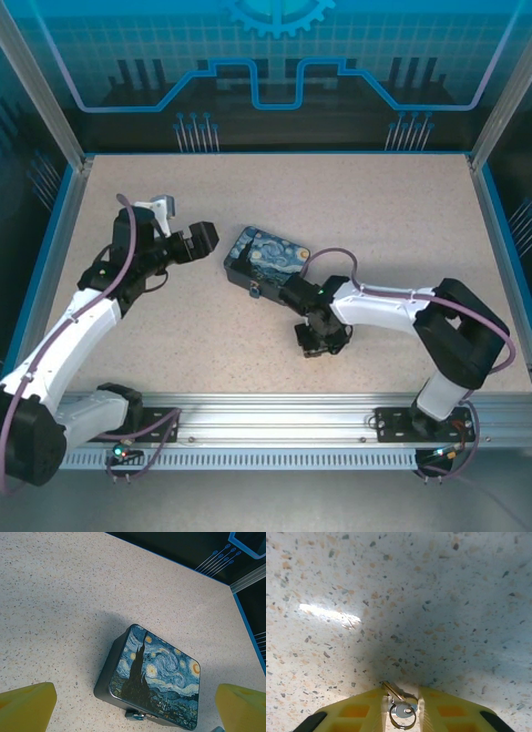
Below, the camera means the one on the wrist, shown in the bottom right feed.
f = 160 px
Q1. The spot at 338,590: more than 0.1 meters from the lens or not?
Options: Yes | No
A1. No

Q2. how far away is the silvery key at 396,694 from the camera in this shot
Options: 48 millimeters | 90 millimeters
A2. 90 millimeters

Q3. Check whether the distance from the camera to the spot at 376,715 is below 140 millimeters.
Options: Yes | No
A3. Yes

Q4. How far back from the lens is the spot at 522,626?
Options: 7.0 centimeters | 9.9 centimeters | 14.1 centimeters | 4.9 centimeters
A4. 7.0 centimeters

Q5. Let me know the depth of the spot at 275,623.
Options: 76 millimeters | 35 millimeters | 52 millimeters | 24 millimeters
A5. 76 millimeters

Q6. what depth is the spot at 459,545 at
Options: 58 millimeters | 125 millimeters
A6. 58 millimeters

